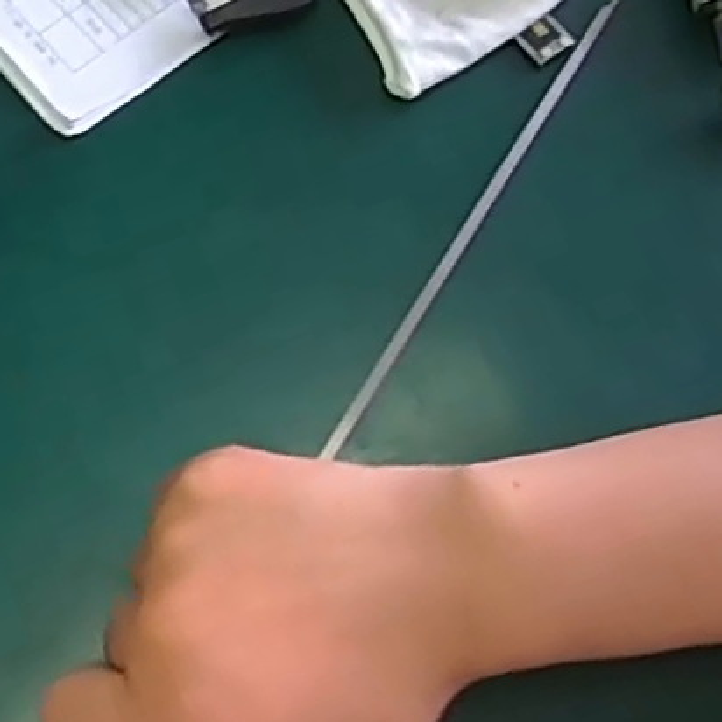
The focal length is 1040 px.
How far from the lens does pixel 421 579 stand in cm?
27.6

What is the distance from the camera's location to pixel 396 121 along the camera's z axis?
368 mm

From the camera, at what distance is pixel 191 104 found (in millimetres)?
362

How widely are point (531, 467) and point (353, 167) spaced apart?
4.88 inches

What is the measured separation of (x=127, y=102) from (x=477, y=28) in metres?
0.127

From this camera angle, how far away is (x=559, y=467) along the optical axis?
11.32 inches

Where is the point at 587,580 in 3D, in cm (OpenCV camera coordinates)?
(5.1, 4.9, 27.6)

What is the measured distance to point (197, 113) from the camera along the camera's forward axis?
362 millimetres

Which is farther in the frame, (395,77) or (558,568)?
(395,77)

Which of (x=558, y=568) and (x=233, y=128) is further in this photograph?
(x=233, y=128)

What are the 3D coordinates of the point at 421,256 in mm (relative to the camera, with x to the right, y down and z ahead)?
(19, -35, 356)

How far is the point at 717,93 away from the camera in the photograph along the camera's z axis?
378mm

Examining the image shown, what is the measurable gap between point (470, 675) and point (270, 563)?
54 millimetres

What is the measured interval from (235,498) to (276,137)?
139mm

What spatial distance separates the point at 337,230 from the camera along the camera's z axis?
1.179ft

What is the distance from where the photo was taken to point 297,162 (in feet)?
1.183

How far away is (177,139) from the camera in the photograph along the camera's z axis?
36.2 centimetres

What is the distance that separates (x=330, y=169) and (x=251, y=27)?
63 mm

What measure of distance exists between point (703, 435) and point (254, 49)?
0.622 ft

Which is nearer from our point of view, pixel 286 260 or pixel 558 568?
pixel 558 568

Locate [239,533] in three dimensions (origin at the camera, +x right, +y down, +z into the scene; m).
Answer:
(-0.032, 0.042, 0.275)
